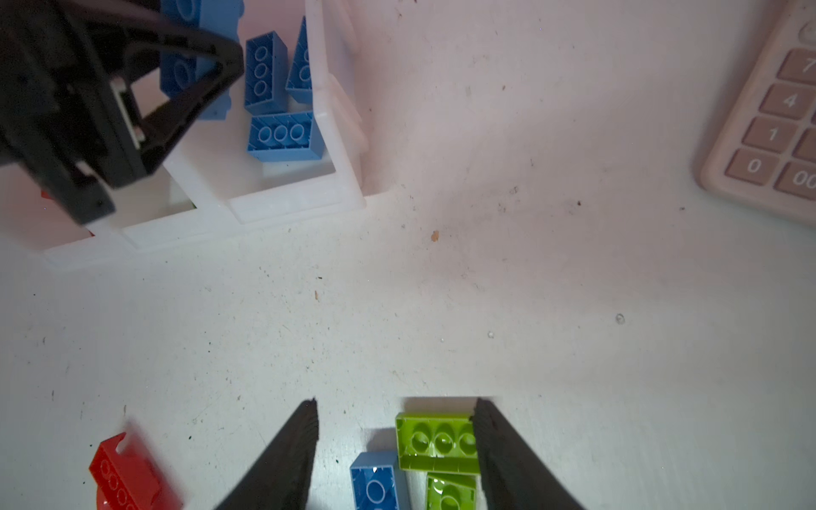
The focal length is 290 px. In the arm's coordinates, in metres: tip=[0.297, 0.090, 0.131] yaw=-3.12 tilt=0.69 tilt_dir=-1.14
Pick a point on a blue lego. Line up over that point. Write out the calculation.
Blue lego: at (378, 477)
Spot straight below the gripper: (440, 353)
Gap right in the image: about -0.041 m
Gap up in the image: about -0.073 m
Image right, in the arm's axes = (cos(yaw), sin(yaw)) = (cos(-3.12), sin(-3.12)) = (-1.000, -0.022)
Image up, in the arm's axes = (-sin(yaw), cos(yaw)) = (0.022, -1.000)
Move = gap right * image right + gap up * image up = -0.041 * (-1.000, -0.022) + (-0.073) * (0.022, -1.000) = (0.039, 0.074) m
Target = tip + move = (0.297, 0.090) + (0.039, 0.074) = (0.336, 0.164) m
Distance to move = sqrt(0.039^2 + 0.074^2) = 0.084 m
Lined up before the move (within 0.02 m)? 0.084 >= 0.02, so no
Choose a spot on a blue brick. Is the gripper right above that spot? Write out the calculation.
Blue brick: at (264, 96)
Spot straight below the gripper: (440, 353)
Gap right in the image: about -0.145 m
Gap up in the image: about 0.203 m
Image right, in the arm's axes = (cos(yaw), sin(yaw)) = (cos(-3.12), sin(-3.12)) = (-1.000, -0.022)
Image up, in the arm's axes = (-sin(yaw), cos(yaw)) = (0.022, -1.000)
Move = gap right * image right + gap up * image up = -0.145 * (-1.000, -0.022) + 0.203 * (0.022, -1.000) = (0.149, -0.200) m
Target = tip + move = (0.297, 0.090) + (0.149, -0.200) = (0.446, -0.110) m
Distance to move = sqrt(0.149^2 + (-0.200)^2) = 0.249 m
Lined up (within 0.02 m)? 0.249 >= 0.02, so no
